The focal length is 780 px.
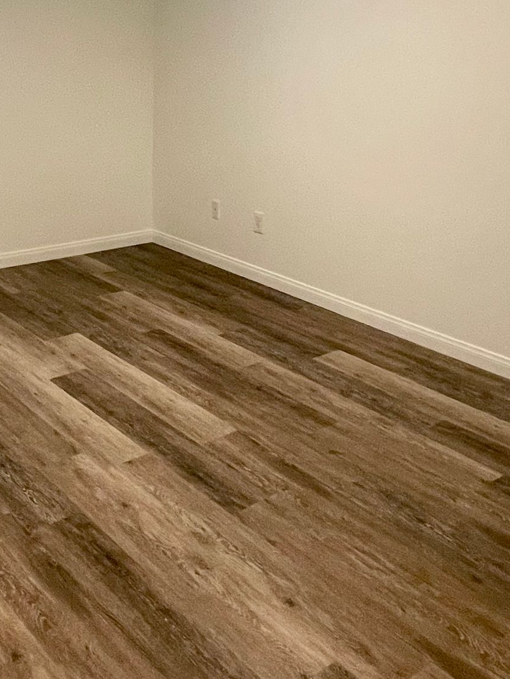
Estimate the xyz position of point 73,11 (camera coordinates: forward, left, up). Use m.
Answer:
(4.40, 1.08, 1.96)

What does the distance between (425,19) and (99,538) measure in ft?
8.33

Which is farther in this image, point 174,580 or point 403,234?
point 403,234

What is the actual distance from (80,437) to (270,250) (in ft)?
6.40

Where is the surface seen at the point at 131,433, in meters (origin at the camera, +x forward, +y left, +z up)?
(2.89, 0.45, -0.33)

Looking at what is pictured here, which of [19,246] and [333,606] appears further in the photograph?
[19,246]

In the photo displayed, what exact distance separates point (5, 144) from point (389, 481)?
119 inches

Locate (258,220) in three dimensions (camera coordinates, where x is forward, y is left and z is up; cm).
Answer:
(446, -2, 70)

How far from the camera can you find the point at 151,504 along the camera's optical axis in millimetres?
2508

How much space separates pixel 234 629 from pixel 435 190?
7.27 feet

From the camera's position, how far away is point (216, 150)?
460 cm

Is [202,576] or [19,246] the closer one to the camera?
[202,576]

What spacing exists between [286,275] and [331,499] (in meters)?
2.01

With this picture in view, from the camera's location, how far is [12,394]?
3119 mm

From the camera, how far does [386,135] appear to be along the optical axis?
3645mm

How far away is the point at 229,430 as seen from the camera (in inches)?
117

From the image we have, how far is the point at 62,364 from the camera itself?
341 cm

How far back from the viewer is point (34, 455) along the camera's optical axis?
2.73 m

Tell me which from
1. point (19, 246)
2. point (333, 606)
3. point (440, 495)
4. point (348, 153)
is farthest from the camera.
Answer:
point (19, 246)

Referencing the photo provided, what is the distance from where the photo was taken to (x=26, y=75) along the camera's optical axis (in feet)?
14.2

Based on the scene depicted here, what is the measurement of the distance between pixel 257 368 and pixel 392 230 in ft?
3.20

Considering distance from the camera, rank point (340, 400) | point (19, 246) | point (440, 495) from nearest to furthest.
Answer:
1. point (440, 495)
2. point (340, 400)
3. point (19, 246)

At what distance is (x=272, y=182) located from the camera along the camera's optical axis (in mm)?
4297
